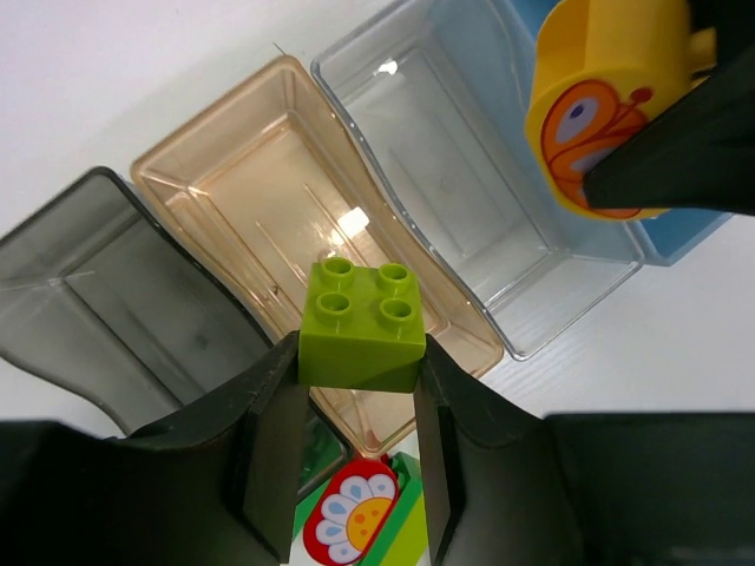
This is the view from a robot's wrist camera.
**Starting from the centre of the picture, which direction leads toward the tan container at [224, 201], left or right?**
left

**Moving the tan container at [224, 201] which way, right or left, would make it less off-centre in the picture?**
right

